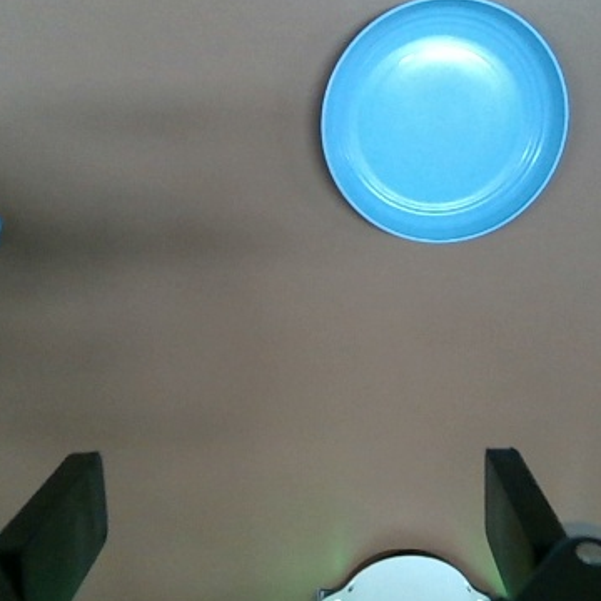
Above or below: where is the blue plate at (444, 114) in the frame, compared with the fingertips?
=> Above.
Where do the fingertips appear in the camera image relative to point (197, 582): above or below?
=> Above.
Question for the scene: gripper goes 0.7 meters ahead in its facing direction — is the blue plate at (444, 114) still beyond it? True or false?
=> False.
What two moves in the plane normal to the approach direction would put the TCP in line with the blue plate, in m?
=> Right 0.101 meters / up 0.107 meters.
